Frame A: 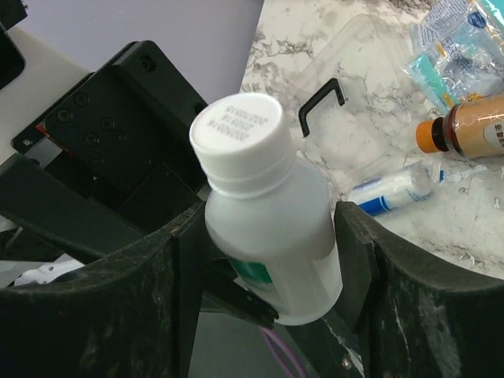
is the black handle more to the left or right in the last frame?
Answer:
right
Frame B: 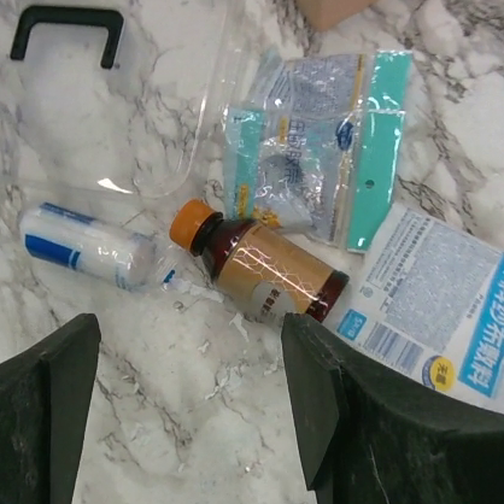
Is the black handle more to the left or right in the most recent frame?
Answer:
left
